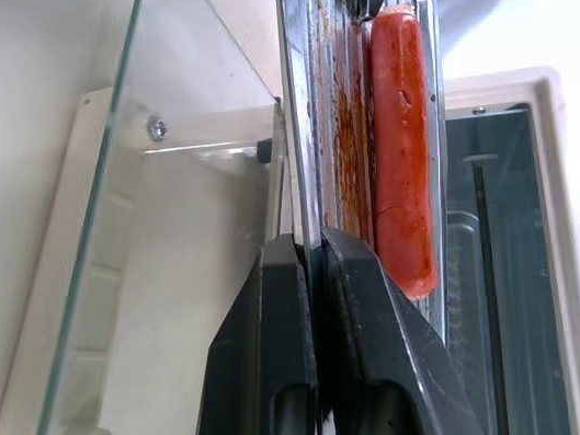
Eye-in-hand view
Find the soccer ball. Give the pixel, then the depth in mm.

No soccer ball in view, so I can't say.

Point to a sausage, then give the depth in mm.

<404, 141>, 130mm

